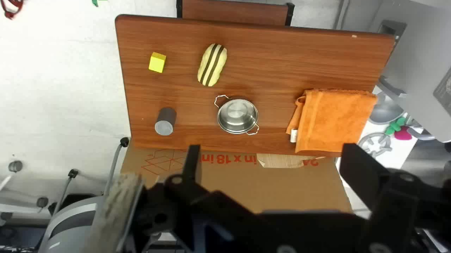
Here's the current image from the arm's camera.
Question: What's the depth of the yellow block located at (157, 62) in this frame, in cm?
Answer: approximately 55.3 cm

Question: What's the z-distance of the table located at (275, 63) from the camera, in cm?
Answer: approximately 58.3 cm

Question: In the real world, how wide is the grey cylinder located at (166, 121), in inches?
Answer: approximately 1.7 in

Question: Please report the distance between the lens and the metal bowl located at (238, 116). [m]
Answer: approximately 0.657 m

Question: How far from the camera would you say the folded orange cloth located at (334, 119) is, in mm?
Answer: approximately 615 mm

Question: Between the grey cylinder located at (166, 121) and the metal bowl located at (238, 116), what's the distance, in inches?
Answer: approximately 7.0 in

